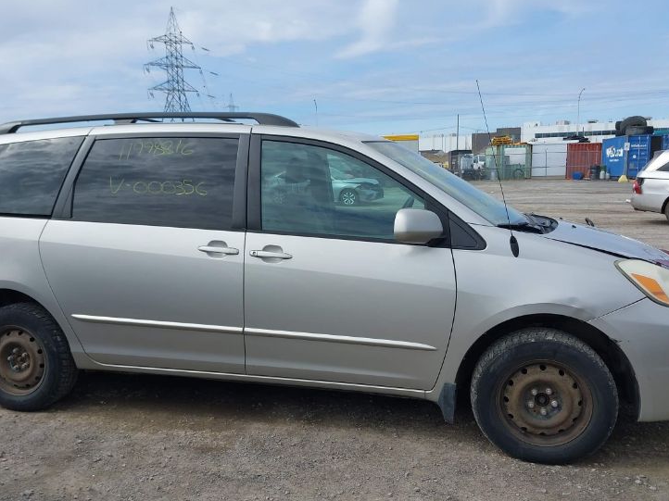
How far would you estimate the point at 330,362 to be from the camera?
134 inches

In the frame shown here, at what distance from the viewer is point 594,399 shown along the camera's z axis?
3.13m

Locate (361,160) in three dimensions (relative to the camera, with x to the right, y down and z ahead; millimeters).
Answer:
(152, -503, 3485)

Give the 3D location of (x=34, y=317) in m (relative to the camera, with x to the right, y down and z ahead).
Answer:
(-1.83, 0.41, 3.75)

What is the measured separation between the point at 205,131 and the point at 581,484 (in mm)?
2779

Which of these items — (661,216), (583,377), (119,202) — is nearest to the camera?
(583,377)

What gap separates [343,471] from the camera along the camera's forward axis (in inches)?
125

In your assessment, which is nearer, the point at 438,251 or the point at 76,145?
the point at 438,251

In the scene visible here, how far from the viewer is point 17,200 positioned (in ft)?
12.7

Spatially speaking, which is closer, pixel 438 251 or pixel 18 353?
pixel 438 251

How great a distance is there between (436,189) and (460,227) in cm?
27

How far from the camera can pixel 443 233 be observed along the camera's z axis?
127 inches

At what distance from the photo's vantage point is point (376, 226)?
11.0 feet

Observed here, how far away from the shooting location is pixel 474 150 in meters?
66.2

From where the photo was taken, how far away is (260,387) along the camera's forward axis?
4.26 meters

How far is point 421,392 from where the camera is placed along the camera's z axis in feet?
11.1

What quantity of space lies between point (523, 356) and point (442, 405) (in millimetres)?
507

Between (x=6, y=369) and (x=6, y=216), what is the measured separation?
0.97 m

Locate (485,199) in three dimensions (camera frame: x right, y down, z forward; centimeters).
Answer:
(94, -32, 390)

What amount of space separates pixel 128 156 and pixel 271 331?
55.8 inches

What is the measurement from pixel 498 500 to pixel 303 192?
186 centimetres

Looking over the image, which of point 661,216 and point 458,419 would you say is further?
point 661,216

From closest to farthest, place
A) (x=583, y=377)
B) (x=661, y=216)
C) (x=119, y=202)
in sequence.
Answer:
(x=583, y=377)
(x=119, y=202)
(x=661, y=216)
